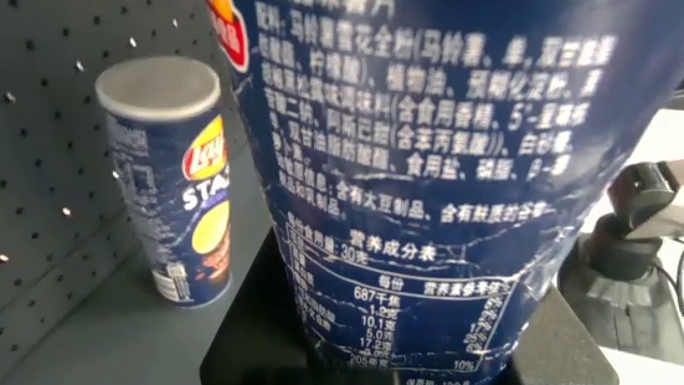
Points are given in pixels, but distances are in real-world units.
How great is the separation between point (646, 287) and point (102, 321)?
0.667 m

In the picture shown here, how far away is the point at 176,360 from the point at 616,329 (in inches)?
20.63

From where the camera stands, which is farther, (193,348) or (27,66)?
(193,348)

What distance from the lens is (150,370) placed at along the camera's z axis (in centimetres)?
31.3

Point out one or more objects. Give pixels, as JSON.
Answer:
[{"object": "tall navy-blue cardboard crisp canister", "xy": [440, 193]}]

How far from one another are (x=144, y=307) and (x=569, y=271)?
546 millimetres

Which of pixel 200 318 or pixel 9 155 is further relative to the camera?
pixel 200 318

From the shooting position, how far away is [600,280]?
0.562 metres

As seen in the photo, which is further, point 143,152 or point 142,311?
point 142,311

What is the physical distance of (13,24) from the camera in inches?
8.75

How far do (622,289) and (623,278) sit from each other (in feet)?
0.052

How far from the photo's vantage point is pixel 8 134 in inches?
9.54

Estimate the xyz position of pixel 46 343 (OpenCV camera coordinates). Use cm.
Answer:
(-23.3, 11.9, 32.0)

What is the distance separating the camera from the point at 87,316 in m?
0.340

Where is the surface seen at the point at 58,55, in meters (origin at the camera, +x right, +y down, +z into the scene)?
(-0.174, -0.084, 0.252)

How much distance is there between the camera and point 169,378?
31.1 centimetres

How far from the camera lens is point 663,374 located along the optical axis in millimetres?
462

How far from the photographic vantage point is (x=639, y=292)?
1.811 ft
